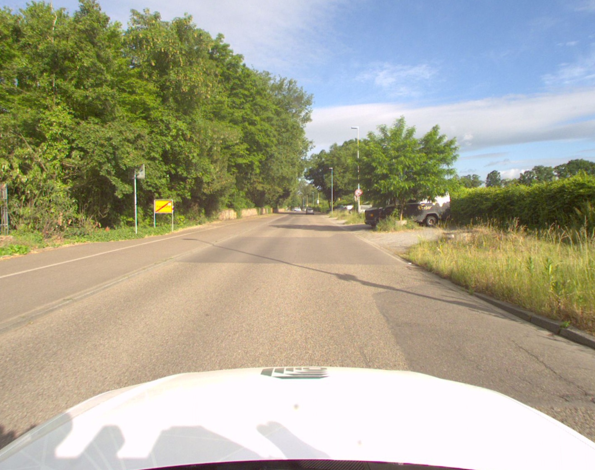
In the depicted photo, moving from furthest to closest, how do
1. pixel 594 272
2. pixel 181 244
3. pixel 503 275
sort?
pixel 181 244
pixel 503 275
pixel 594 272

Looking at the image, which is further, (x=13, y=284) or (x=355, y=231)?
(x=355, y=231)

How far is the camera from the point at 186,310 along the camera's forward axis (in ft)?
19.6

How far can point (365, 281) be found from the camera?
818 centimetres

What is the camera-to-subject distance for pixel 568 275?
6.30 meters

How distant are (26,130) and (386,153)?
1790cm

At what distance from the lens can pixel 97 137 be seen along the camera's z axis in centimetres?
1504

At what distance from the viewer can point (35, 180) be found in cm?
1699

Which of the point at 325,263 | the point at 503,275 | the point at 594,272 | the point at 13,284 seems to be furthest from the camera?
the point at 325,263

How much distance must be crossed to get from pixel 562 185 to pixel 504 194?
479cm

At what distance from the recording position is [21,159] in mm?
17785

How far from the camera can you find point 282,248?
14.2 metres

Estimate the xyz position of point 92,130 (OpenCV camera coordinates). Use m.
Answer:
(-7.87, -3.97, 15.15)

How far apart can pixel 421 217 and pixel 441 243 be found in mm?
13217

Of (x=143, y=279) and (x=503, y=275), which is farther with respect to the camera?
(x=143, y=279)

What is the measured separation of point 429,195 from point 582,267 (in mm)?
17457

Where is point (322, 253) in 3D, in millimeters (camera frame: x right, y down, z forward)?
(764, 567, 12778)

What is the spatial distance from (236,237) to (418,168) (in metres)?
10.4

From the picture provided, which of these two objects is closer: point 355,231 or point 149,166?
point 149,166

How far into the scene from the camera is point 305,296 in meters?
6.84

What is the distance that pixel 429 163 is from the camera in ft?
67.5

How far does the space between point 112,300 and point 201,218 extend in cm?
2642

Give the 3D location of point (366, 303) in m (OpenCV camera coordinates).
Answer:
(1.05, 1.03, 6.30)
